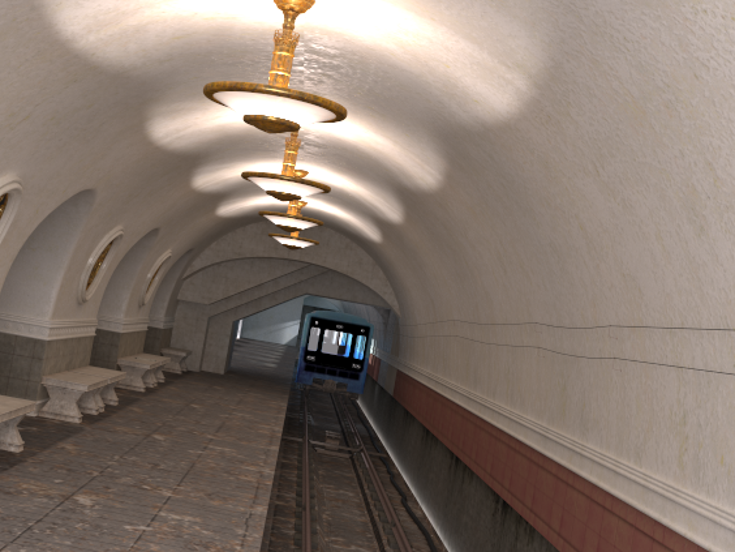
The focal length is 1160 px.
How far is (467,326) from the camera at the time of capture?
16380 mm

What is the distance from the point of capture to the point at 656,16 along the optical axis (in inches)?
208

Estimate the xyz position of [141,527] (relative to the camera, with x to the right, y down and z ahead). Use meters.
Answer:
(-1.77, 1.97, 8.94)

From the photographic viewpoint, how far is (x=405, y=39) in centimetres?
826

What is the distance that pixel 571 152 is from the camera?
7.83 m

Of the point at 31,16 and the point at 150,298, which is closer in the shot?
the point at 31,16

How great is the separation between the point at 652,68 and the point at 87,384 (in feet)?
34.0

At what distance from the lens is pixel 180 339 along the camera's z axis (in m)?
28.5

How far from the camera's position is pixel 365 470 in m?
22.9

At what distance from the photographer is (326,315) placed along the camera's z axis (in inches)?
1443

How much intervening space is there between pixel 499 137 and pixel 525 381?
12.7 feet

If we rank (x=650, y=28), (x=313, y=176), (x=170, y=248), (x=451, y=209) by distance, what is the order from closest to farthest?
1. (x=650, y=28)
2. (x=451, y=209)
3. (x=313, y=176)
4. (x=170, y=248)

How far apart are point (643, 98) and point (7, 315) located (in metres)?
10.3

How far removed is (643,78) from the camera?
5933 millimetres

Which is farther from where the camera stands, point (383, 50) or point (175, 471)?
point (175, 471)

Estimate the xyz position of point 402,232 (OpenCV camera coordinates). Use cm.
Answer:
(55, -69, 1879)

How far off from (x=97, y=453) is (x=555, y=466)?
4905 mm

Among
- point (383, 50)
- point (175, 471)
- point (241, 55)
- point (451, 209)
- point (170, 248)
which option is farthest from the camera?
point (170, 248)

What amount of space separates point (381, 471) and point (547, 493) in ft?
44.0

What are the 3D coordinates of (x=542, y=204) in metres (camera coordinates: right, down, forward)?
(1.39, -0.57, 9.40)

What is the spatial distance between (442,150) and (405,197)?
14.0ft

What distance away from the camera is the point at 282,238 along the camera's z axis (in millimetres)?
22053
